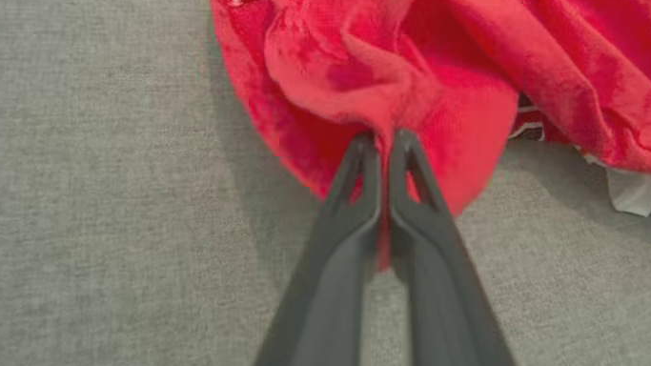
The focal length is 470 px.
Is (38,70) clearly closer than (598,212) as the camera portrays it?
Yes

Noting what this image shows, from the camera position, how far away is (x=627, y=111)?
17.1cm

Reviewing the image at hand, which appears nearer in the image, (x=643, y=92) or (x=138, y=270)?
(x=138, y=270)

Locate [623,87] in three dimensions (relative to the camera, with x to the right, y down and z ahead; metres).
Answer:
(0.117, -0.037, 0.170)

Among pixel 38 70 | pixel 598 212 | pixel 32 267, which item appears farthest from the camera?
pixel 598 212

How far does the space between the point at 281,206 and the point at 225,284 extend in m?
0.031

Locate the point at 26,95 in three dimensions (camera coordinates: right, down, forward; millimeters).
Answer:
(-99, -29, 160)

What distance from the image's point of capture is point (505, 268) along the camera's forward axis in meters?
0.172

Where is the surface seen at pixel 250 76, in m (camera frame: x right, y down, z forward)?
(-0.026, -0.037, 0.162)

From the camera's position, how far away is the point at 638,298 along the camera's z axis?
0.181 metres

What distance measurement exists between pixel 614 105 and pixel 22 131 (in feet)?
0.690

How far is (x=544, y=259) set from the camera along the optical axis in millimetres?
177

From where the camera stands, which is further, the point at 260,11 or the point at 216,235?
the point at 260,11

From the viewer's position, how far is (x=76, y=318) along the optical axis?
0.136m

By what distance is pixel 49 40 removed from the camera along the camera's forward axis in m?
0.172

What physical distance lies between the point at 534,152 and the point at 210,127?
0.137 meters

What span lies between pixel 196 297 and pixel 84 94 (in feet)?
0.264

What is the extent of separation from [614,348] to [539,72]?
105 millimetres

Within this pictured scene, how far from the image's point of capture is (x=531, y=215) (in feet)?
0.606

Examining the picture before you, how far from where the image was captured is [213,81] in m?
0.180

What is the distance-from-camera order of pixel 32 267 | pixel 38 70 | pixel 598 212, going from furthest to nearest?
pixel 598 212
pixel 38 70
pixel 32 267

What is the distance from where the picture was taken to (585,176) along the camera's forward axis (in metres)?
0.201

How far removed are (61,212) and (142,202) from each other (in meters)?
0.022
